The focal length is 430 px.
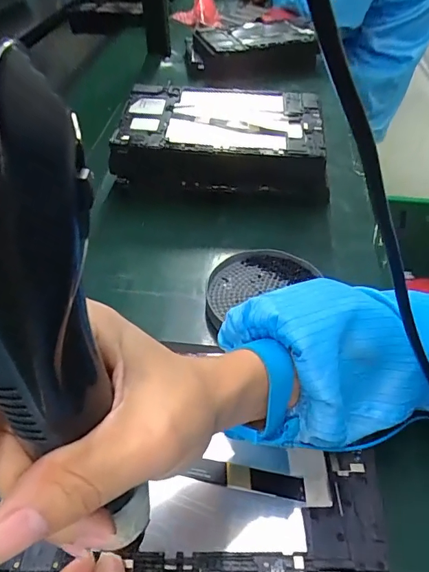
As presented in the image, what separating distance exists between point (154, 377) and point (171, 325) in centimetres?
24.4

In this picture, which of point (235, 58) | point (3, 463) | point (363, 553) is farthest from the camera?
point (235, 58)

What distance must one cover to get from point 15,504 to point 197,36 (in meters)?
0.81

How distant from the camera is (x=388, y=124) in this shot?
4.200ft

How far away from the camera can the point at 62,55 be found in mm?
1019

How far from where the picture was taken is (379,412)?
0.26m

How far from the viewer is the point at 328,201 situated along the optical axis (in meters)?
0.52

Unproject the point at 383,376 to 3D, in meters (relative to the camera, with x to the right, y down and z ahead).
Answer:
(0.101, 0.054, 0.257)

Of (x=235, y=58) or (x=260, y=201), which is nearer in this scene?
(x=260, y=201)

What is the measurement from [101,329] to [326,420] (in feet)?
0.41

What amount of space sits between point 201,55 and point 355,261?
485 millimetres

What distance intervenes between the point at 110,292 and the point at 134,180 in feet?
0.51

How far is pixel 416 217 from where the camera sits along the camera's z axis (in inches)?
29.26

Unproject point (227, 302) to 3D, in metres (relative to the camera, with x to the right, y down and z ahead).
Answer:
(0.012, 0.016, 0.401)

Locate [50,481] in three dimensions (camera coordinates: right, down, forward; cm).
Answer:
(-4.9, 5.8, 12.8)

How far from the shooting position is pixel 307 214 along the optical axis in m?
0.52

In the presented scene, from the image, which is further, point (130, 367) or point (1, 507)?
point (130, 367)

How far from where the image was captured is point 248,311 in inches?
9.60

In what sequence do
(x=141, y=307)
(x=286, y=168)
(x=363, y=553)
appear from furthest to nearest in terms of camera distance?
(x=286, y=168) → (x=141, y=307) → (x=363, y=553)

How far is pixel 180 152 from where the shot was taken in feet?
1.55

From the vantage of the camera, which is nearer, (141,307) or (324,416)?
(324,416)

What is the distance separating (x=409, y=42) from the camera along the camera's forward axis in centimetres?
108.6
